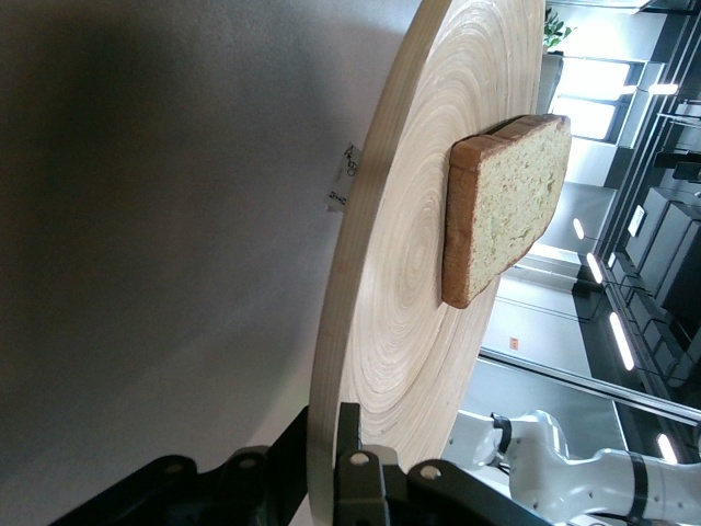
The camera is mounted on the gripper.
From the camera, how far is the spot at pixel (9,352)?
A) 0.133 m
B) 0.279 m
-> A
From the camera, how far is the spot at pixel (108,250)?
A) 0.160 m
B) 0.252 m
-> A
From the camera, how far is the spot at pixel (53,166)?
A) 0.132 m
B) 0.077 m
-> A
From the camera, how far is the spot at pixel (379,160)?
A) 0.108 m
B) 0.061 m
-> A
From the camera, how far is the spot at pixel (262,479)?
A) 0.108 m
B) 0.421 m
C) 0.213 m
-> A
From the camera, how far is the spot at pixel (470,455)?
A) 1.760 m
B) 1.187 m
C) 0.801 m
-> C
